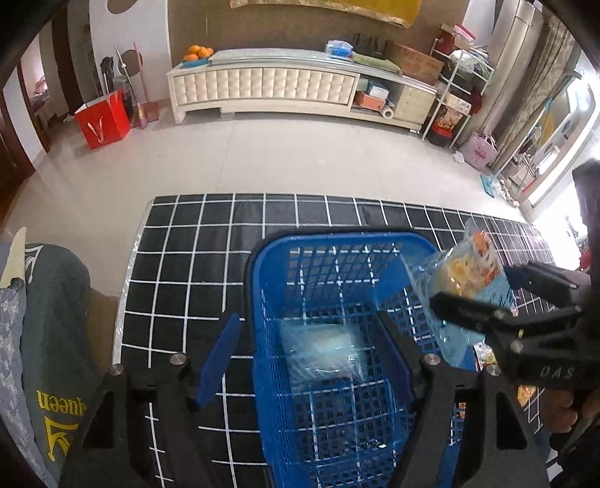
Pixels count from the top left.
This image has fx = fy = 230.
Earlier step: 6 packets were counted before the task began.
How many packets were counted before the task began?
6 packets
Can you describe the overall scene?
A blue plastic basket sits on a table covered in a dark cloth with white grid lines, with black gripper parts around it and a clear packet held up at the right. Behind the table is a home interior with a pale tiled floor, a long low white cabinet and a shelf rack. A red bag stands on the floor at the left.
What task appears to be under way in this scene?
Packaged items seem to be being moved into or out of a plastic basket with grippers.
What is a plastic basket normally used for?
It is normally used for holding, storing or carrying items.
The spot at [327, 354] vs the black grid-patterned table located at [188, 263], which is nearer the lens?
the spot at [327, 354]
